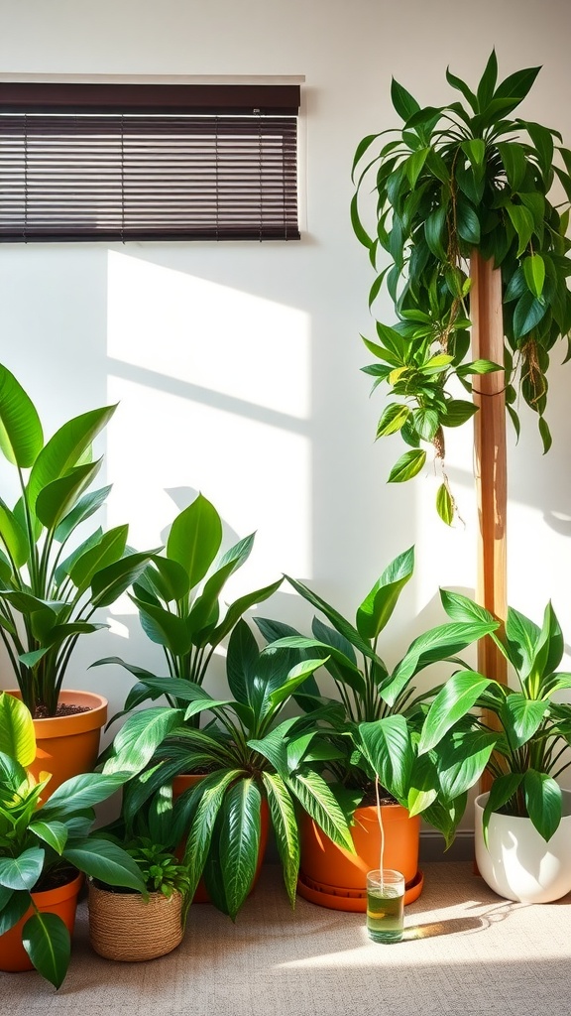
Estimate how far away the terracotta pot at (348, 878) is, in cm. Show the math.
Opposite edges: (298, 876), (422, 876)
Actual span ≈ 31.7 cm
Span in pixels = 422 - 298 = 124 px
Focal length ≈ 870 px
Depth = focal length × actual span / span in pixels = 870 × 31.7 / 124 = 222.4 cm
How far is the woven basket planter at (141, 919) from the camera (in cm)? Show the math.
Opposite edges: (88, 923), (182, 923)
Actual span ≈ 21.0 cm
Span in pixels = 182 - 88 = 94 px
Depth = focal length × actual span / span in pixels = 870 × 21.0 / 94 = 194.4 cm
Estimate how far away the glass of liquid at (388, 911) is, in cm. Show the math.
Opposite edges: (385, 869), (385, 943)
Actual span ≈ 17.3 cm
Span in pixels = 943 - 869 = 74 px
Depth = focal length × actual span / span in pixels = 870 × 17.3 / 74 = 203.4 cm
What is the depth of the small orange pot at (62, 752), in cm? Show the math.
Opposite edges: (60, 691), (47, 799)
Actual span ≈ 26.6 cm
Span in pixels = √((60 - 47)² + (799 - 691)²) = 109 px
Depth = focal length × actual span / span in pixels = 870 × 26.6 / 109 = 212.3 cm
